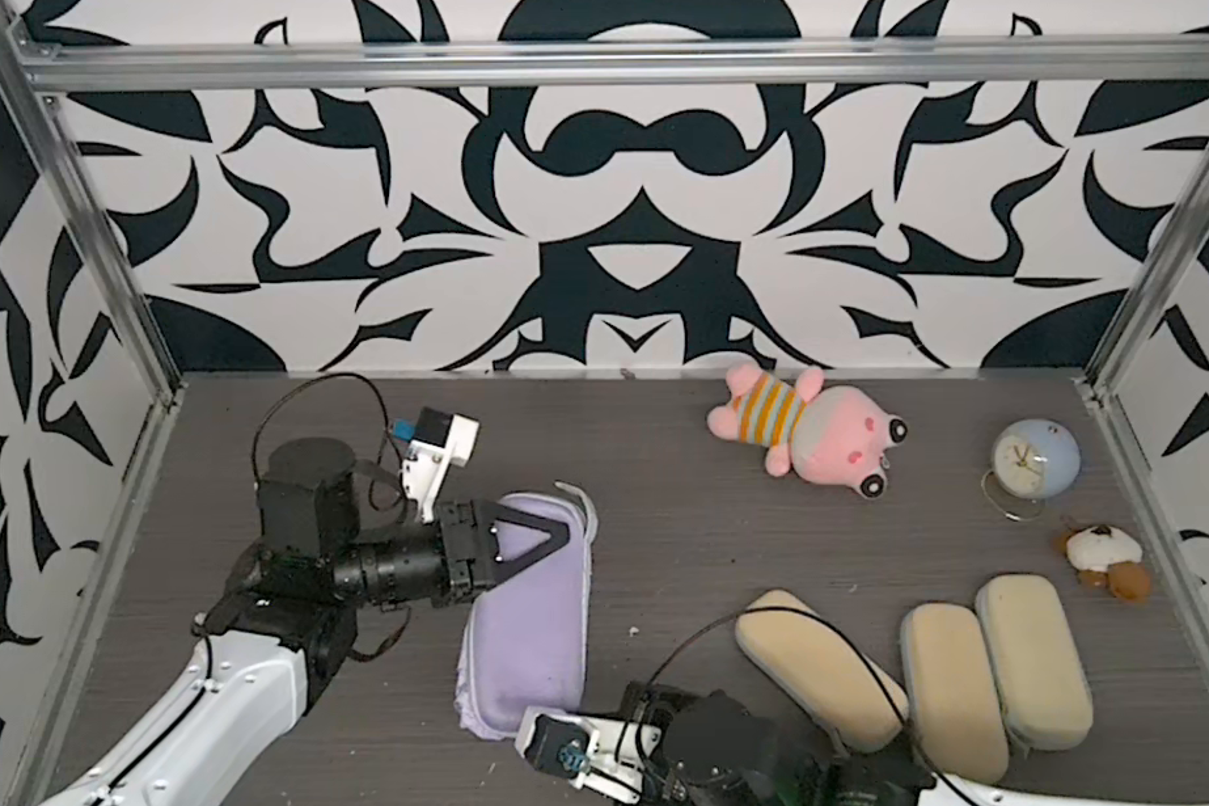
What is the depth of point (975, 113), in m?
1.014
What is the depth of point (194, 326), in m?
1.204
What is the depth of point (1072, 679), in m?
0.936
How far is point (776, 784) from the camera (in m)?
0.553
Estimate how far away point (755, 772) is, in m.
0.546
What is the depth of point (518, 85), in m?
0.981
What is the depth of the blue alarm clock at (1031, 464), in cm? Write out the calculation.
Endpoints: (994, 501), (1068, 427)
Physical size ≈ 10.9 cm
Size in the image = √((1068 - 994)² + (501 - 427)²) = 105 px
Focal length ≈ 990 px
Depth = focal length × physical size / size in the image = 990 × 10.9 / 105 = 102.8 cm
